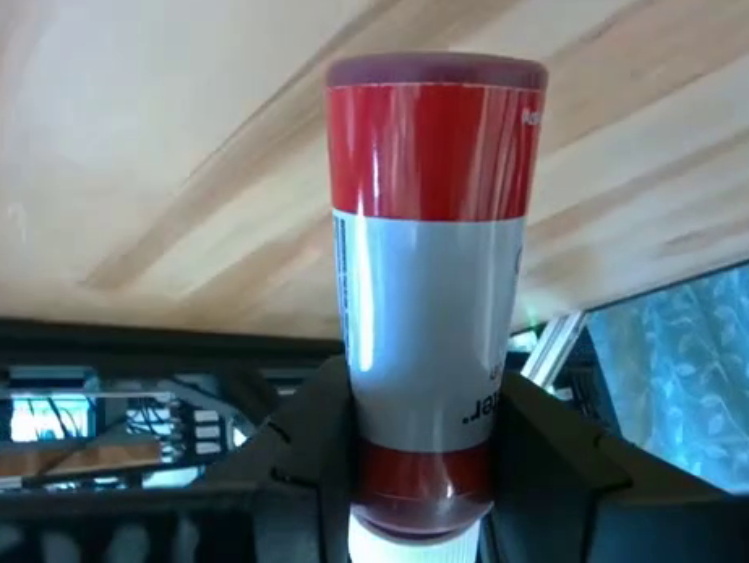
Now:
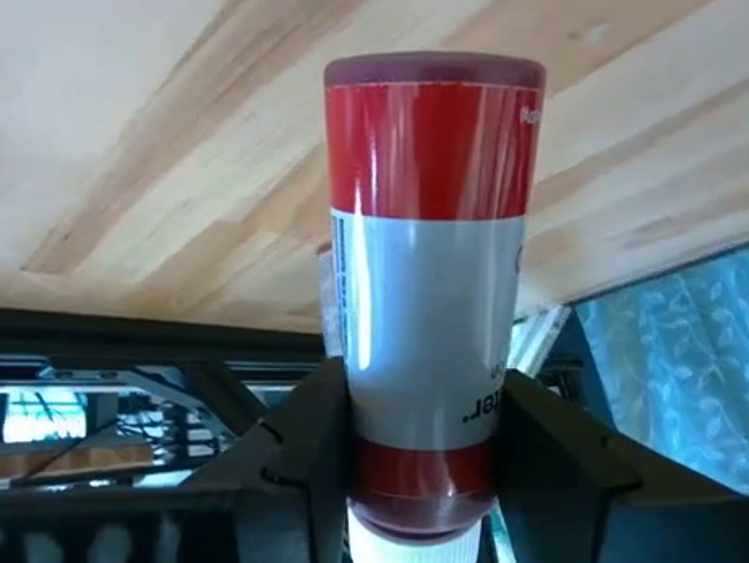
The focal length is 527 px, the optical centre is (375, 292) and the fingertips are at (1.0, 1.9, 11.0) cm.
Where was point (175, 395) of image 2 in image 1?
[210, 402]
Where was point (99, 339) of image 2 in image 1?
[143, 351]
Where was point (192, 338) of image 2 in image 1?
[229, 347]
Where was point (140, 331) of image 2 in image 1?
[181, 342]
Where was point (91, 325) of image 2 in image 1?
[136, 337]
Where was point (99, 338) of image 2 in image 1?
[143, 349]
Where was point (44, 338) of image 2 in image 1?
[93, 350]
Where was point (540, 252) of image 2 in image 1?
[566, 263]
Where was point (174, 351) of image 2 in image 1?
[212, 360]
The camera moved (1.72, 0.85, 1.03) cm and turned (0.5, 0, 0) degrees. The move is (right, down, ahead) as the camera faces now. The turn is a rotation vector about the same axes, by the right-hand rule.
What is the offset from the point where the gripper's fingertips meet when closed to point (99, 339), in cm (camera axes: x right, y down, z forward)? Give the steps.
Same point in image 1: (143, 351)
Lens distortion: small
Without the rotation = (143, 351) rotated by (-0.5, 0, 0) degrees = (143, 356)
Shift in x = 143 - 99 = 44 px
Pixels from centre = 143 - 375 = -232 px
Depth = (focal length · move right - pixels from centre · move ahead) / shift = (527 · 1.72 - (-232) · 1.03) / 44 = (906.44 - (-238.96)) / 44 = 1145.4 / 44 = 26.0 cm
Right of the camera ≈ -13.8 cm
Down from the camera ≈ 2.4 cm
From the fingertips = (right, down, depth) - fingertips = (-13.8, 2.4, 26.0) - (1.0, 1.9, 11.0) = (-14.8, 0.5, 15.0) cm
Would the fingertips close on that exact spot? no
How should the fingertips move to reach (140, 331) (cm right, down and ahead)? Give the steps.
Same point in image 1: (181, 342)
Lens distortion: small
Without the rotation = (181, 342) rotated by (-0.5, 0, 0) degrees = (181, 347)
Shift in x = 181 - 140 = 41 px
Pixels from centre = 181 - 375 = -194 px
Depth = (focal length · move right - pixels from centre · move ahead) / shift = (527 · 1.72 - (-194) · 1.03) / 41 = (906.44 - (-199.82)) / 41 = 1106.26 / 41 = 27.0 cm
Right of the camera = (x - centre x) · depth / focal length = (140 - 375) · 27.0 / 527 = -12.0 cm
Down from the camera = (y - centre y) · depth / focal length = (331 - 292) · 27.0 / 527 = 2.0 cm
From the fingertips = (right, down, depth) - fingertips = (-12.0, 2.0, 27.0) - (1.0, 1.9, 11.0) = (-13.0, 0.1, 16.0) cm
Would the fingertips close on that exact spot? no
